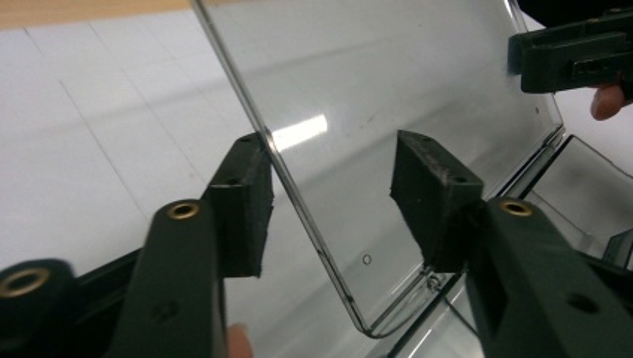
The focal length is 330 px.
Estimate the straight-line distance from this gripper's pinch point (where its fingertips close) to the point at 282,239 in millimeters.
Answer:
59

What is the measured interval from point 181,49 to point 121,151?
0.296 feet

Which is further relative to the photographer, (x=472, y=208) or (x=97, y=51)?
(x=97, y=51)

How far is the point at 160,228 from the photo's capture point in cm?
7.0

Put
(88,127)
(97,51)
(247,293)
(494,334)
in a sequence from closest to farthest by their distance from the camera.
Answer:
1. (494,334)
2. (247,293)
3. (88,127)
4. (97,51)

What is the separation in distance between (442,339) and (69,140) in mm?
196

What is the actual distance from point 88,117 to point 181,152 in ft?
0.164

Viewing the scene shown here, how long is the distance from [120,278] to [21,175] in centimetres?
11.3

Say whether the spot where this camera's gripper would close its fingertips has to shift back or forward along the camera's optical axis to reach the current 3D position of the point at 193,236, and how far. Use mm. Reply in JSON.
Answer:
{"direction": "back", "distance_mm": 40}

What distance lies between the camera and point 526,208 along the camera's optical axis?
2.97 inches

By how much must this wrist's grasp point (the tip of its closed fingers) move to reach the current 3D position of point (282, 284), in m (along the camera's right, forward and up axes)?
(-0.019, 0.032, -0.050)

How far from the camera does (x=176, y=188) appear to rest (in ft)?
0.502

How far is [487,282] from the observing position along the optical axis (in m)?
0.070

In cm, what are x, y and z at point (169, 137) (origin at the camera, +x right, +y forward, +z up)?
(-7.7, 16.9, 2.2)

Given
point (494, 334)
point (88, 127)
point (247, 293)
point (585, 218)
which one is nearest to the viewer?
point (494, 334)

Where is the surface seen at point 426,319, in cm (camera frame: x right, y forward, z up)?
(5.0, 14.6, -6.4)

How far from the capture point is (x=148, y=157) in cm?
15.9

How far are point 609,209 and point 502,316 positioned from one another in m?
0.242

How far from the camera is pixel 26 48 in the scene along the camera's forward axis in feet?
0.585

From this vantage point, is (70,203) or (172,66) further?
(172,66)

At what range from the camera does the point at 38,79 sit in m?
0.168

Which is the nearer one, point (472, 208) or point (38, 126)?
point (472, 208)

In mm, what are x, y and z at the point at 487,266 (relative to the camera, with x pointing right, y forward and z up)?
(37, 70, -19)

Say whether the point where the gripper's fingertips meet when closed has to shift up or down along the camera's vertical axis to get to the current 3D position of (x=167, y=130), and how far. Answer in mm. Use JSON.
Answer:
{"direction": "up", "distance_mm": 21}

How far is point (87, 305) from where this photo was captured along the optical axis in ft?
0.204

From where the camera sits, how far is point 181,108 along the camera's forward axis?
0.599 feet

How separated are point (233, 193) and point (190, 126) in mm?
117
